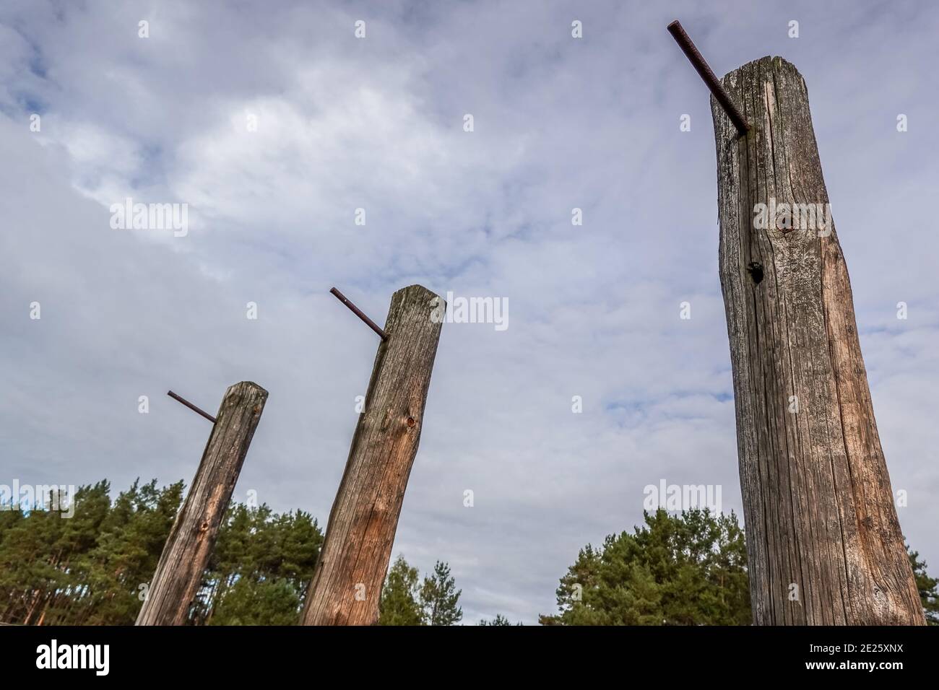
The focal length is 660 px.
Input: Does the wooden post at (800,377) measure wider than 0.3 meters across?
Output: no
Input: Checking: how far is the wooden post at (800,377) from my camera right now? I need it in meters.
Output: 1.24 meters
